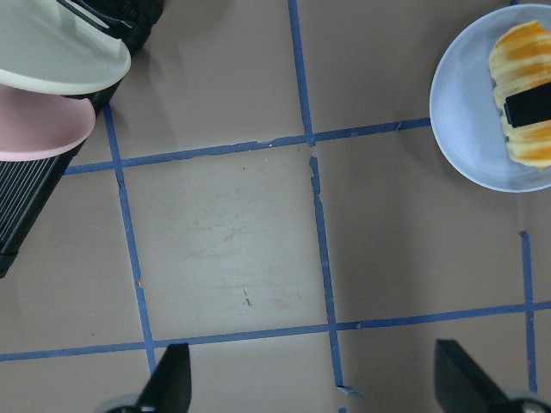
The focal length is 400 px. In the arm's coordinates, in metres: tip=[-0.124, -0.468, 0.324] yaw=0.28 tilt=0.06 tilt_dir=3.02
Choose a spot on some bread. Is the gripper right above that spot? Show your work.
Bread: at (519, 60)
Spot straight below the gripper: (305, 230)
Error right in the picture ~ 0.221 m
Error up in the picture ~ 0.179 m
Picture right, in the arm's axes = (cos(yaw), sin(yaw)) = (cos(0.28), sin(0.28)) = (0.961, 0.276)
Picture up, in the arm's axes = (-sin(yaw), cos(yaw)) = (-0.276, 0.961)
Move = error right * picture right + error up * picture up = 0.221 * (0.961, 0.276) + 0.179 * (-0.276, 0.961) = (0.163, 0.233) m
Goal = tip + move = (-0.124, -0.468) + (0.163, 0.233) = (0.039, -0.235) m
Distance to move = sqrt(0.163**2 + 0.233**2) = 0.284 m
Lined up (within 0.02 m)? 0.284 >= 0.02, so no
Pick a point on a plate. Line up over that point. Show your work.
Plate: at (469, 137)
Spot straight below the gripper: (305, 230)
Error right in the picture ~ 0.191 m
Error up in the picture ~ 0.106 m
Picture right, in the arm's axes = (cos(yaw), sin(yaw)) = (cos(0.28), sin(0.28)) = (0.961, 0.276)
Picture up, in the arm's axes = (-sin(yaw), cos(yaw)) = (-0.276, 0.961)
Move = error right * picture right + error up * picture up = 0.191 * (0.961, 0.276) + 0.106 * (-0.276, 0.961) = (0.154, 0.155) m
Goal = tip + move = (-0.124, -0.468) + (0.154, 0.155) = (0.030, -0.313) m
Distance to move = sqrt(0.154**2 + 0.155**2) = 0.218 m
Already lined up (within 0.02 m)? 0.218 >= 0.02, so no
